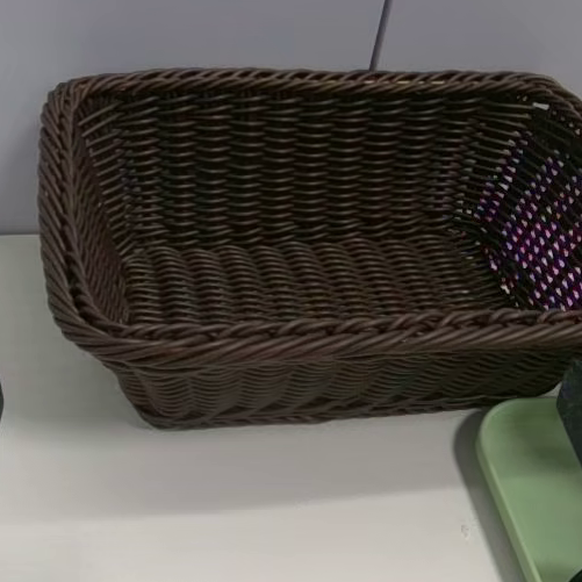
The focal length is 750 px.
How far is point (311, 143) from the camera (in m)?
0.428
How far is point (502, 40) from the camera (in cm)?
41.2
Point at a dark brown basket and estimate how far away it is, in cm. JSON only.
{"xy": [359, 235], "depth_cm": 47.3}
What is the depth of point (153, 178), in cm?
42.9
